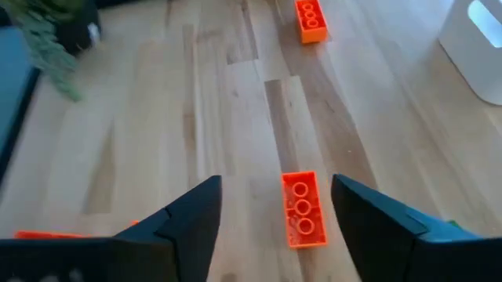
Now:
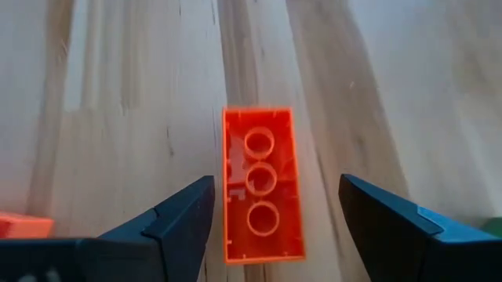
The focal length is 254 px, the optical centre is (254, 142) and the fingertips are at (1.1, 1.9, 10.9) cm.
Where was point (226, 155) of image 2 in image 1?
[284, 196]
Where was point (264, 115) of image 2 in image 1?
[302, 175]
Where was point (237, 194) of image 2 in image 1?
[292, 215]
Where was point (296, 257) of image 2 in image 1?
[322, 243]
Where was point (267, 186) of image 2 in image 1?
[305, 210]
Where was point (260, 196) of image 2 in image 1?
[303, 215]
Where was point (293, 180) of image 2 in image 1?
[318, 207]
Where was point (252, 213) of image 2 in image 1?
[300, 223]
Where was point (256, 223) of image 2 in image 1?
[302, 228]
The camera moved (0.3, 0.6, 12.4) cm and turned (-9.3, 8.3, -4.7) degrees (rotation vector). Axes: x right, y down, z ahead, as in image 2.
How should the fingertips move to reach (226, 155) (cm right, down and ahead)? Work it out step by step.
In image 1: (284, 196)
Lens distortion: small
Without the rotation = (284, 196) rotated by (9.3, -8.3, 4.7) degrees = (244, 154)
Shift in x = 244 − 226 = 18 px
Pixels from centre = 244 − 254 = -10 px
Depth = (focal length × move right − pixels from centre × move ahead) / shift = (254 × 0.3 − (-10) × 12.4) / 18 = (76.2 − (-124)) / 18 = 200.2 / 18 = 11.1 cm
Right of the camera = (x − centre x) × depth / focal length = (226 − 254) × 11.1 / 254 = -1.2 cm
Down from the camera = (y − centre y) × depth / focal length = (155 − 142) × 11.1 / 254 = 0.6 cm
Offset = (right, down, depth) − fingertips = (-1.2, 0.6, 11.1) − (1.1, 1.9, 10.9) = (-2.3, -1.3, 0.2) cm
Is that point where the fingertips would close? maybe
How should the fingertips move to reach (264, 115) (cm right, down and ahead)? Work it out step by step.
In image 1: (302, 175)
Lens distortion: small
Without the rotation = (302, 175) rotated by (9.3, -8.3, 4.7) degrees = (263, 136)
Shift in y = 136 − 115 = 21 px
Pixels from centre = 136 − 142 = -6 px
Depth = (focal length × move down − pixels from centre × move ahead) / shift = (254 × 0.6 − (-6) × 12.4) / 21 = (152.4 − (-74.4)) / 21 = 226.8 / 21 = 10.8 cm
Right of the camera = (x − centre x) × depth / focal length = (264 − 254) × 10.8 / 254 = 0.4 cm
Down from the camera = (y − centre y) × depth / focal length = (115 − 142) × 10.8 / 254 = -1.1 cm
Offset = (right, down, depth) − fingertips = (0.4, -1.1, 10.8) − (1.1, 1.9, 10.9) = (-0.7, -3.0, -0.1) cm
Is that point where the fingertips would close? no
